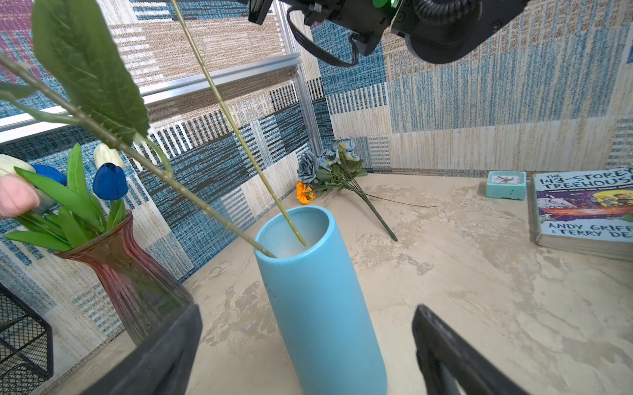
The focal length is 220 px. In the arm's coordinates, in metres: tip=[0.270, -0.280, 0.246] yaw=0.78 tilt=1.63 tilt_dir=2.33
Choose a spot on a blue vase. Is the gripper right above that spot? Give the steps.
Blue vase: pixel (311, 280)
Going straight down, the gripper lands: below the picture
Error right in the picture: about -0.004 m
Error up in the picture: about 0.053 m
Picture right, in the arm's axes = (cos(yaw), sin(yaw)) = (cos(0.78), sin(0.78)) = (0.711, 0.703)
Picture up, in the arm's axes = (-sin(yaw), cos(yaw)) = (-0.703, 0.711)
Move = error right * picture right + error up * picture up = -0.004 * (0.711, 0.703) + 0.053 * (-0.703, 0.711) = (-0.040, 0.035) m
Target = tip + move = (0.270, -0.280) + (-0.040, 0.035) = (0.230, -0.245) m
Length of the move = sqrt((-0.040)^2 + 0.035^2) = 0.053 m
Lined up (within 0.02 m)? 0.053 >= 0.02, so no
